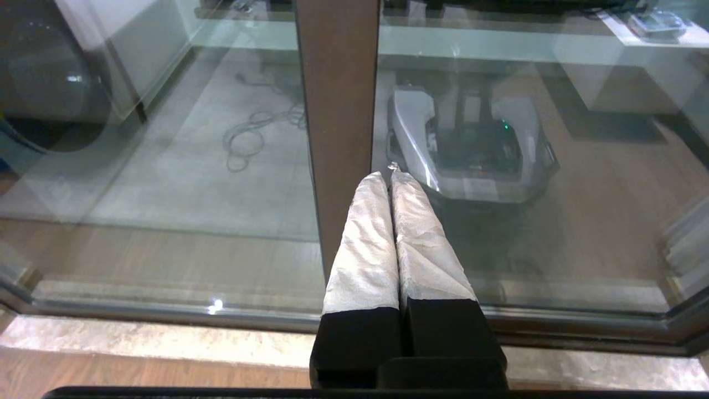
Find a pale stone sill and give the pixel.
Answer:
(165,337)

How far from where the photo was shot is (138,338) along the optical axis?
0.73 m

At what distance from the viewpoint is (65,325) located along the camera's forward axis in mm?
750

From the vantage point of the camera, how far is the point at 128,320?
751 mm

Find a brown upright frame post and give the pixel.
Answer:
(338, 99)

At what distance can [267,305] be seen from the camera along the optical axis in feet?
2.46

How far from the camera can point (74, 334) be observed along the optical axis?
2.418 ft

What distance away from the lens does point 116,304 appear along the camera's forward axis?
75.1 centimetres
